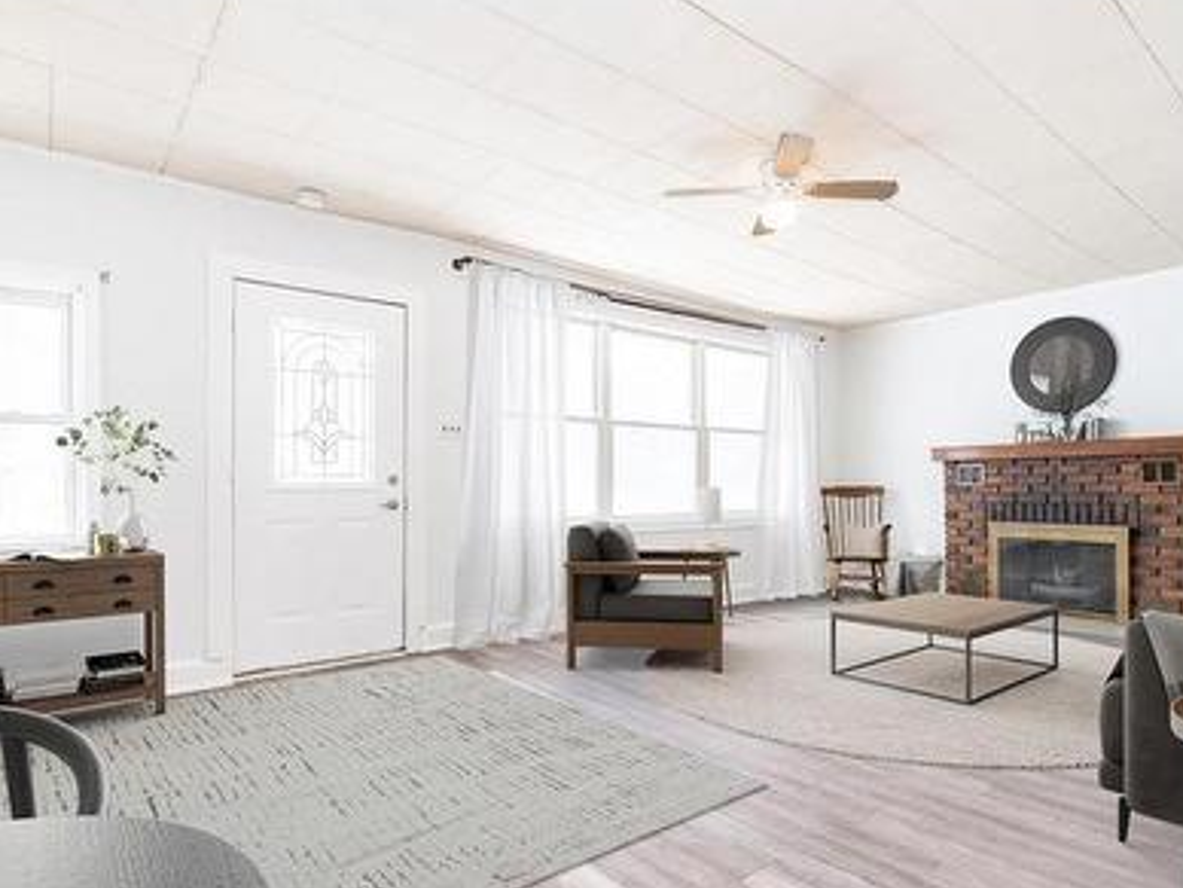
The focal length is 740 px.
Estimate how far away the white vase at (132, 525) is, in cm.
328.5
